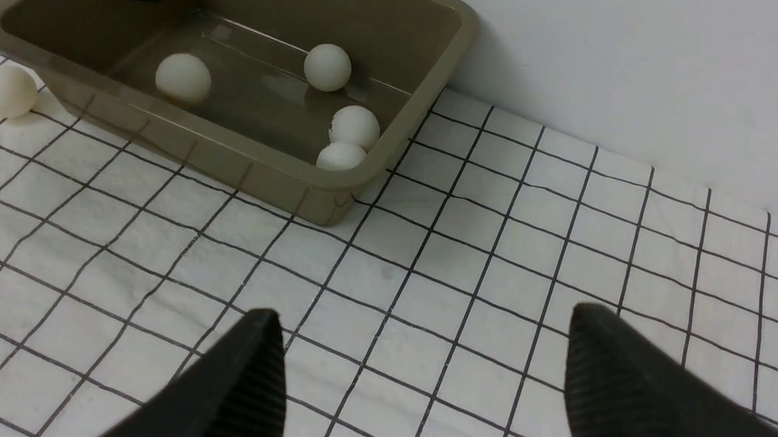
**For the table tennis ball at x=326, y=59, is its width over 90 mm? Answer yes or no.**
No.

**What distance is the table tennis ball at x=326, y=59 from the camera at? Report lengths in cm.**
Its depth is about 56.2 cm.

